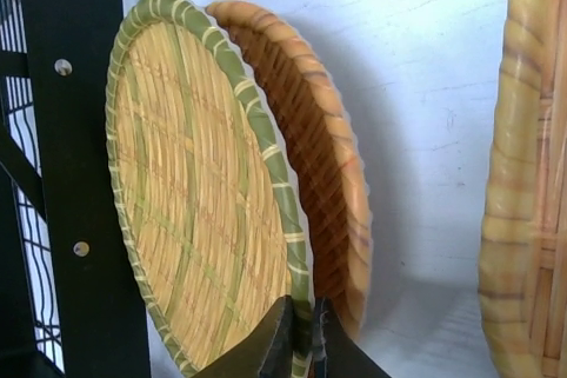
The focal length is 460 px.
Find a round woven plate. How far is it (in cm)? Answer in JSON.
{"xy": [305, 101], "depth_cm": 14.9}
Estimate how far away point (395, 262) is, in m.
0.172
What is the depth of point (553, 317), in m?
0.114
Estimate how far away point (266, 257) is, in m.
0.186
